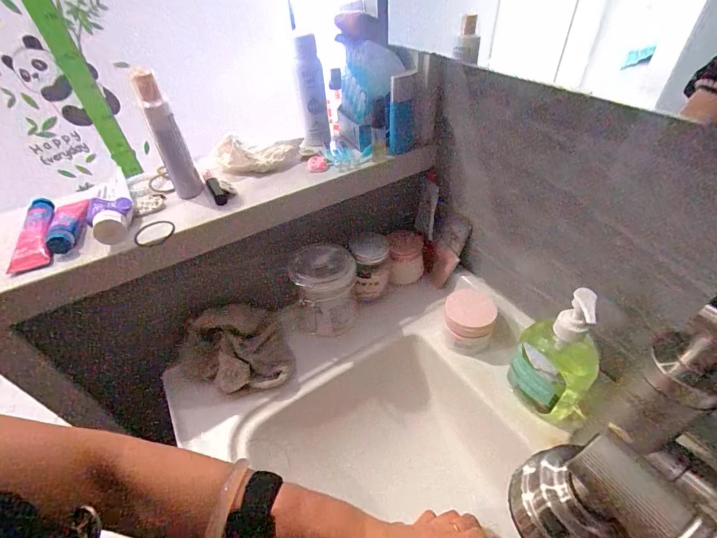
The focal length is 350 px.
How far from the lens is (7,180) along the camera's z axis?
1.23 meters

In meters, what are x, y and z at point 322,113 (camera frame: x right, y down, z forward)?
(-0.054, -0.235, 0.530)

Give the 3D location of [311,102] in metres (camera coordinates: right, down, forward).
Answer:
(-0.070, -0.244, 0.516)

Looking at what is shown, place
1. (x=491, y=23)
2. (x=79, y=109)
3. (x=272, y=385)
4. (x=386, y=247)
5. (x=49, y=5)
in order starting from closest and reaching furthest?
(x=272, y=385)
(x=386, y=247)
(x=491, y=23)
(x=49, y=5)
(x=79, y=109)

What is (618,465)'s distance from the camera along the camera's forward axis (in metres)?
0.15

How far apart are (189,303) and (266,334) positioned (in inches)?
4.41

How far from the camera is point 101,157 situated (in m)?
1.35

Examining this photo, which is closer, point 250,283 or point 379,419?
point 250,283

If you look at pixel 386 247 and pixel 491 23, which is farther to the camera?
pixel 491 23

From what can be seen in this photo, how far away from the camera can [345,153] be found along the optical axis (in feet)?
1.65

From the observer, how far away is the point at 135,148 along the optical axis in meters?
1.42

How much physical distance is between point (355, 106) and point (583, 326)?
39.7cm

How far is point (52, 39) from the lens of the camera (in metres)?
1.12

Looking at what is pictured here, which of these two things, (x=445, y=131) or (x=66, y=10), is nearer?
(x=445, y=131)

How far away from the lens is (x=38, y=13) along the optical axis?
1065 millimetres

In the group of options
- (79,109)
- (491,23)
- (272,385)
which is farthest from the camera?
(79,109)

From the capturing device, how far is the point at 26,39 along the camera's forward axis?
110.7 cm

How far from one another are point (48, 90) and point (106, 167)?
0.28m

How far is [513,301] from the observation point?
521mm

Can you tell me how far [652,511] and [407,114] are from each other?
0.47m

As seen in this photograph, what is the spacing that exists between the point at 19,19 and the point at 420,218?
4.665 ft

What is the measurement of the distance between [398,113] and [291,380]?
40.0cm

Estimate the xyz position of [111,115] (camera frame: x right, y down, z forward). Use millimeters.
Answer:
(-924, -575, 1317)
